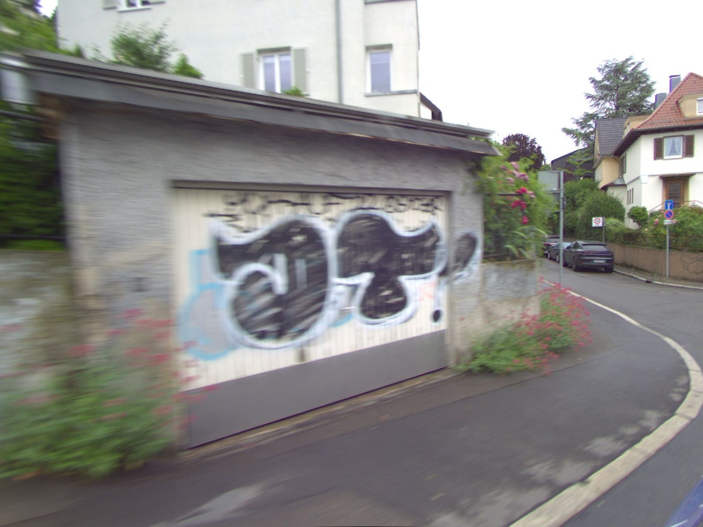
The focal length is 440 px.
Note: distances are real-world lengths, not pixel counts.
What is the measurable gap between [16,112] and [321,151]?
235cm

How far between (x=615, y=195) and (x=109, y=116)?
33.0 meters

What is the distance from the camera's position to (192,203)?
3.75 metres

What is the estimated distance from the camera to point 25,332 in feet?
10.1

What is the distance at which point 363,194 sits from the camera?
4.82 metres

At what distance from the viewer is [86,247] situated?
10.4ft

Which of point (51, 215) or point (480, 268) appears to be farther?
point (480, 268)

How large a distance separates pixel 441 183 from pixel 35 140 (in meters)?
3.99

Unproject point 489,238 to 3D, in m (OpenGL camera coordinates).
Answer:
(2.08, 0.36, -6.49)

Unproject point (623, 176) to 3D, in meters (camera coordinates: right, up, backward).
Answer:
(22.73, 6.98, -35.51)

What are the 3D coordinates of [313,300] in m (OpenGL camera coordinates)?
(-0.38, -0.36, -4.44)

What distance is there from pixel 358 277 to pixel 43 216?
9.28ft

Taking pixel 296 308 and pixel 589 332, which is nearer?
pixel 296 308

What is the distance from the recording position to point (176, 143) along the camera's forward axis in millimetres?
3483

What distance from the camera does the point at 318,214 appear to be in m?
4.49

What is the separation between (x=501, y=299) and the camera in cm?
615

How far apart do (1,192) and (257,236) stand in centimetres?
183

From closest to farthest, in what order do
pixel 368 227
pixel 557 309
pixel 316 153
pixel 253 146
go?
pixel 253 146 < pixel 316 153 < pixel 368 227 < pixel 557 309

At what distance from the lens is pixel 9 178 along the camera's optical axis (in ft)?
10.4

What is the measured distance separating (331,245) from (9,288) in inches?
103

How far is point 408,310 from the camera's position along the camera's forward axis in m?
5.22

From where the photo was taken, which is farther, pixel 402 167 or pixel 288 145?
pixel 402 167

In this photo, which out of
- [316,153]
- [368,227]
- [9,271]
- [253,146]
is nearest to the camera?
[9,271]
